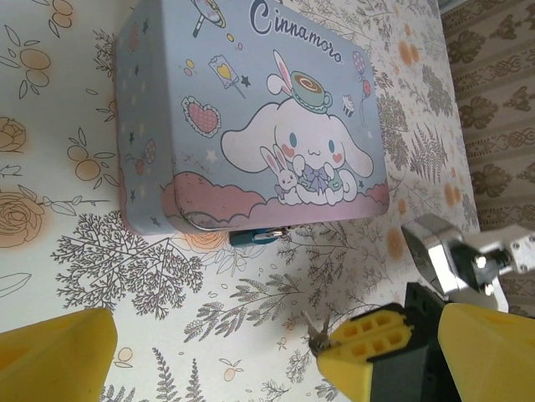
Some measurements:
lateral and vertical gripper move to the tin near (x=251, y=101): 12 millimeters left; 46 millimeters up
the padlock near (x=253, y=238) z distance from camera: 214 millimeters
depth reading for the tin near (x=251, y=101): 163 millimeters
L/R of the padlock near (x=253, y=238) w.r.t. gripper: Left
